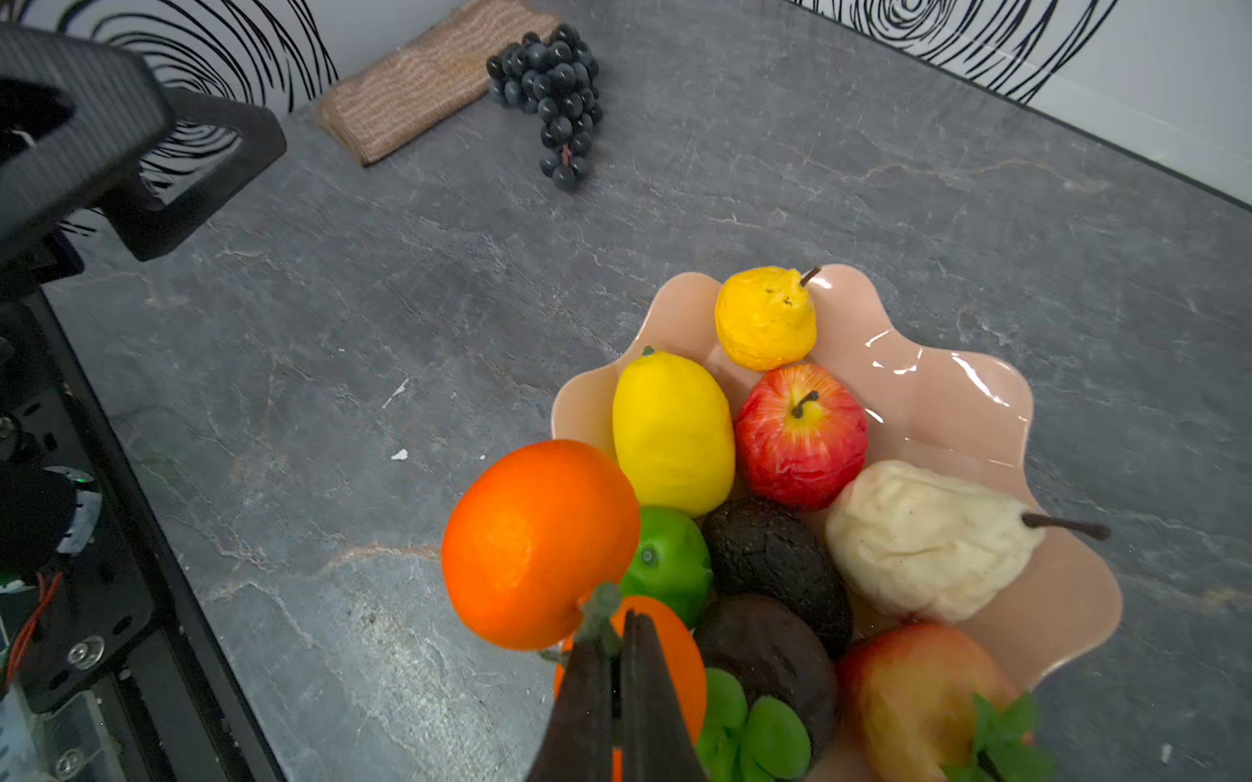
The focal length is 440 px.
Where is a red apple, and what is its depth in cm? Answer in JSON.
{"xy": [802, 441], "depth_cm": 21.0}
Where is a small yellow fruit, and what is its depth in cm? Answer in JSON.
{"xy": [767, 318], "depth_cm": 21.9}
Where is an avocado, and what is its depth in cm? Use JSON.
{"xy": [767, 555], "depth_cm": 20.1}
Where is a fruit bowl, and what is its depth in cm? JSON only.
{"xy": [949, 403], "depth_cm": 23.8}
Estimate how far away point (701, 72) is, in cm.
43.5
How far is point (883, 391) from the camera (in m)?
0.259
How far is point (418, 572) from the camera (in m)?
0.264
